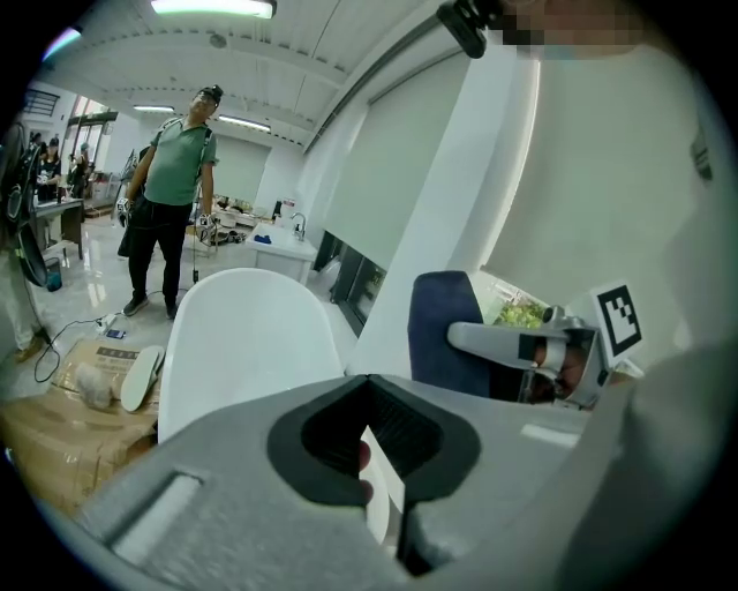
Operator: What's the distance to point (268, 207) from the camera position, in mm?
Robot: 4224 millimeters.
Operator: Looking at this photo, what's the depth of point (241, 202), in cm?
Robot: 398.3 centimeters.
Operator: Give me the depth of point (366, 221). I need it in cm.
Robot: 107.6 centimeters.
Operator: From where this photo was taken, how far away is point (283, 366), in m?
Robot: 0.931 meters.
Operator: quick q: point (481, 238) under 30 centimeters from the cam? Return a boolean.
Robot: False
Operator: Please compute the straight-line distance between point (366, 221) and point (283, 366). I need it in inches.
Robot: 40.8 inches.
